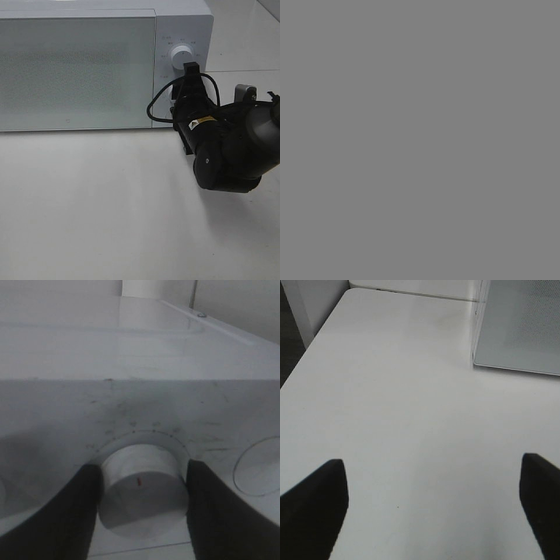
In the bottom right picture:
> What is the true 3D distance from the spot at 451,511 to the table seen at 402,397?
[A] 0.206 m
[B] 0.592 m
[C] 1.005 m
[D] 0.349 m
A
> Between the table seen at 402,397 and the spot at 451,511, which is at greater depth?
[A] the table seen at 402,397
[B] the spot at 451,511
A
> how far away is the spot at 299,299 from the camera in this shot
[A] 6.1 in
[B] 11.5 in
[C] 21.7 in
C
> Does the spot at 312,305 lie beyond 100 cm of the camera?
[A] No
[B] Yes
A
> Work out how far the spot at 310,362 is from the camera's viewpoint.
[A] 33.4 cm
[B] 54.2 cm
B
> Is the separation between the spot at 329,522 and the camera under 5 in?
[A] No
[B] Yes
B
